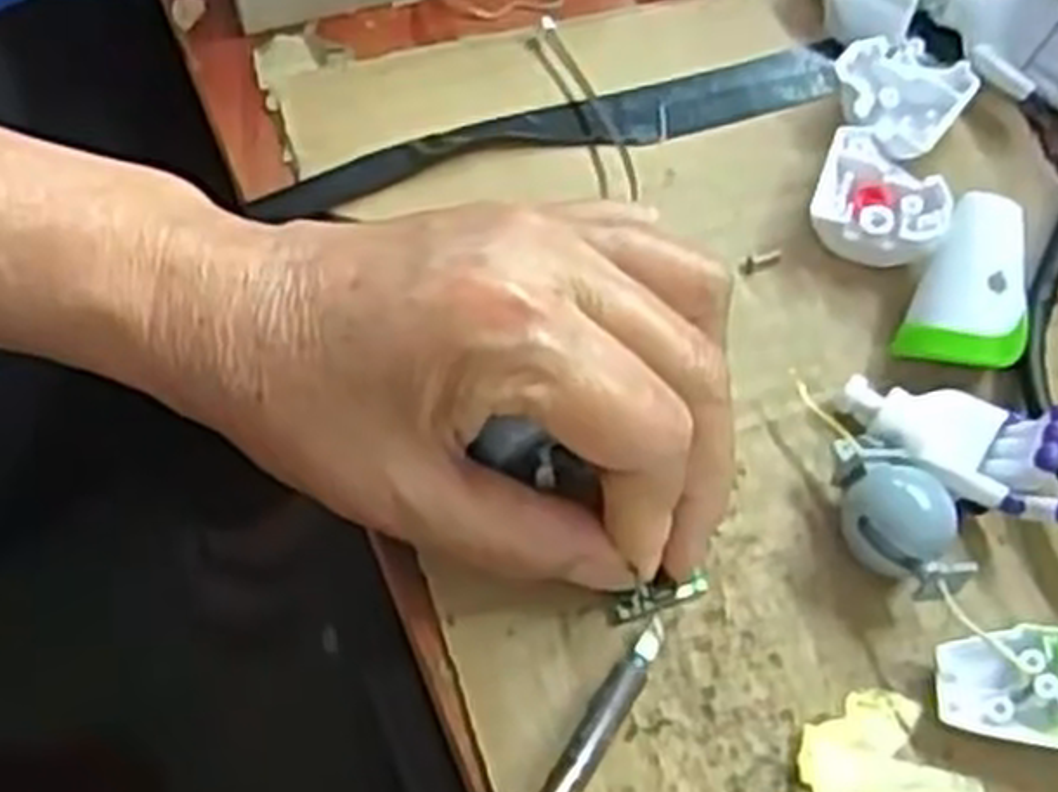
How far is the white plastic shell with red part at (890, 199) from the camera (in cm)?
34.5
